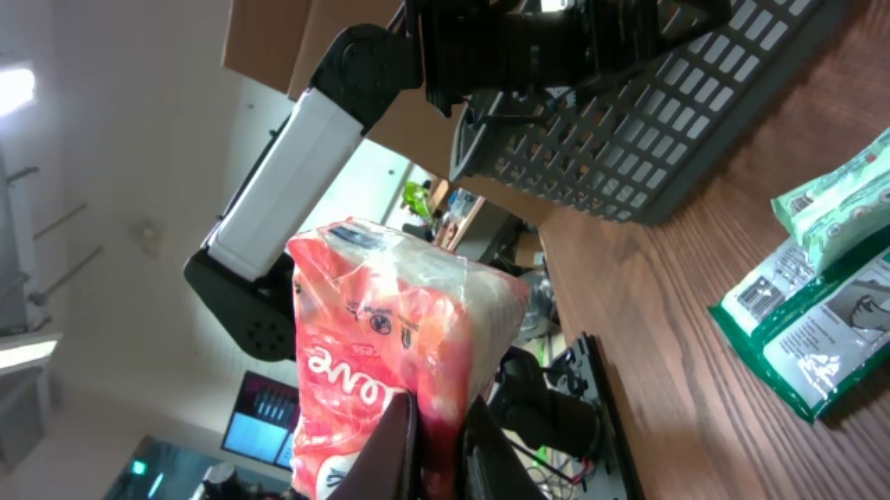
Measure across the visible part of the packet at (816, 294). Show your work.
Actual size ~ 12.0 cm
Edges: (778, 250), (878, 364)
Size in the image = sqrt((878 - 778)**2 + (364 - 250)**2) = 152 px
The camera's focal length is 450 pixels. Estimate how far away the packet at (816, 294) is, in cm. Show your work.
Depth = focal length * actual size / size in the image = 450 * 12.0 / 152 = 35.5 cm
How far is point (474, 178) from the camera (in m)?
0.971
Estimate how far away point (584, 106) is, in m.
0.498
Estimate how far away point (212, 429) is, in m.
3.729
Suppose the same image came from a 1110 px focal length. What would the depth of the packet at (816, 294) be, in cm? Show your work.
Depth = focal length * actual size / size in the image = 1110 * 12.0 / 152 = 87.6 cm
